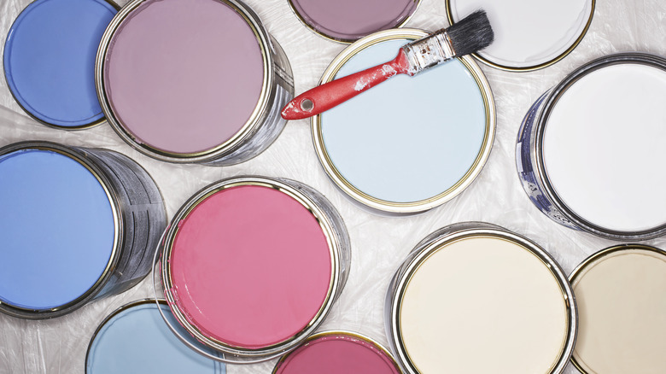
What's the light blue paint can at (406,130)'s width? Answer in centimetres. Use a full sentence.

The light blue paint can at (406,130) has a width of 16.9 cm.

What's the metal rim of paint can at (335,251)'s width? Answer in centimetres. Use a full sentence.

The metal rim of paint can at (335,251) has a width of 16.1 cm.

Please tell me how long the paintbrush is. Answer in centimetres. Use a full sentence.

The longest side of the paintbrush is approximately 20.0 cm.

How far back from the lens is the light blue paint can at (406,130)? Answer in centimetres. Use a full sentence.

The light blue paint can at (406,130) appears at a camera distance of 51.6 cm.

Give the depth of the paintbrush relative to the camera. Answer in centimetres. Use a full sentence.

The range from the camera to the paintbrush is 49.6 cm.

How far off is the metal rim of paint can at (335,251) from whoever took this picture? Answer in centimetres. Use a full sentence.

From the viewpoint of this photo, the metal rim of paint can at (335,251) is 49.9 cm away.

